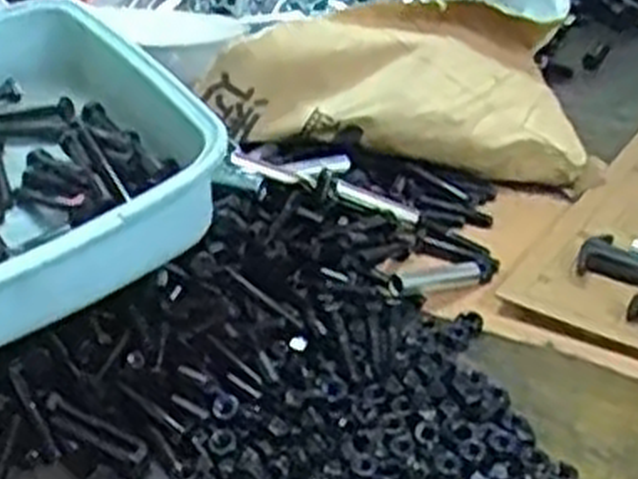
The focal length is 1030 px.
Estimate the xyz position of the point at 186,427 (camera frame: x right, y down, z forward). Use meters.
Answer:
(-0.072, 0.103, 0.560)

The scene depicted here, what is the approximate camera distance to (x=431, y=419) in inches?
22.11

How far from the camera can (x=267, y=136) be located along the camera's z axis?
78.6cm

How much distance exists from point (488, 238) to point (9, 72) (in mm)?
374

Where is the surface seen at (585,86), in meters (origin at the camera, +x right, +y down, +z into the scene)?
(0.260, -0.150, 1.013)

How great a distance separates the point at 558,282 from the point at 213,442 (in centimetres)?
26.3

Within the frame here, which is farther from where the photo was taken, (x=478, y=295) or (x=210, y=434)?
(x=478, y=295)

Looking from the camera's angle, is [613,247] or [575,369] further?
[613,247]

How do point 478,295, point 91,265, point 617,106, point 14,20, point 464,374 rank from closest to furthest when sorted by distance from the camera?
1. point 91,265
2. point 464,374
3. point 478,295
4. point 14,20
5. point 617,106

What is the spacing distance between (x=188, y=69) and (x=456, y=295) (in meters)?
0.250

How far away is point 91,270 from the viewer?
0.531 metres

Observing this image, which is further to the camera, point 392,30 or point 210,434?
point 392,30

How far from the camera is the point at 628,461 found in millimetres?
551

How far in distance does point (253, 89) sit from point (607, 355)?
0.319 m

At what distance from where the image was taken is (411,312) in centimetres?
65.2

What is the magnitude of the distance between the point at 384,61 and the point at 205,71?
0.442ft

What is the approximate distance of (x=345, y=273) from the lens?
2.211ft

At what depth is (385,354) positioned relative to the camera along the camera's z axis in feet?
2.013

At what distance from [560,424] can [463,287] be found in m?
0.134

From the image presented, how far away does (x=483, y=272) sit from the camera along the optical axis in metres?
0.695

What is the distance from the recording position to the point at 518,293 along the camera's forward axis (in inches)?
26.19

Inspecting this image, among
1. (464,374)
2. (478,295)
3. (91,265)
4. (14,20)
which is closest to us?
(91,265)

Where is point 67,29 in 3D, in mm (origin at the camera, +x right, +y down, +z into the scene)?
(-180, -151, 735)
